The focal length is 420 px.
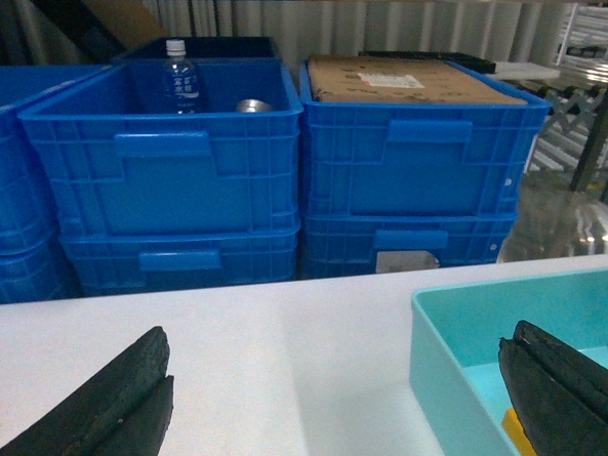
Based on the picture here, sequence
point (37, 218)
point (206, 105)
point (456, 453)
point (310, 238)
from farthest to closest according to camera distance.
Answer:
point (206, 105) → point (310, 238) → point (37, 218) → point (456, 453)

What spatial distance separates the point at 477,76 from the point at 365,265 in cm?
40.1

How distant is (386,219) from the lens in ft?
1.939

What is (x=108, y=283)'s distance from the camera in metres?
0.570

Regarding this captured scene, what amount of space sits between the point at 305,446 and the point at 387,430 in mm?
72

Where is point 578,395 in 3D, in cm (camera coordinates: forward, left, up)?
(7.9, -5.3, -3.2)

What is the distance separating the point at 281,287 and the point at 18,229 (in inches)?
12.38

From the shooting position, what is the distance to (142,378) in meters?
0.084

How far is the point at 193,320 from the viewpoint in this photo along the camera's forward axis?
1.565 ft

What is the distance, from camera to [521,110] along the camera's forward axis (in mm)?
527

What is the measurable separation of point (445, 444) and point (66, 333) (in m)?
0.404

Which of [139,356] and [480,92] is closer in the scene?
[139,356]

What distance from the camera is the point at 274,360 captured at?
42.5 centimetres

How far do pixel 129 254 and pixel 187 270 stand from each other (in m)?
0.078

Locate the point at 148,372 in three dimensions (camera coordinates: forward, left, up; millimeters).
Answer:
(87, 33, -31)

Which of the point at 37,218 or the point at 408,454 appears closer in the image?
the point at 408,454

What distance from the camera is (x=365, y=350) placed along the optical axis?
436mm

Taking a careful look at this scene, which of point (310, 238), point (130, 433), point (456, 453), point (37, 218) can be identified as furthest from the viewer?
point (310, 238)

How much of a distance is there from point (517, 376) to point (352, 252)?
522 mm

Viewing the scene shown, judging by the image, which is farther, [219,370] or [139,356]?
[219,370]

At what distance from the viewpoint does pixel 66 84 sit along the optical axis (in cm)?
57.8

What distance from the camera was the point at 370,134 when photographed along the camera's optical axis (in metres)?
0.534

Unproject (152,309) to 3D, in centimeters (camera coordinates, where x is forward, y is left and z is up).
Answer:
(49.1, 18.0, -9.8)
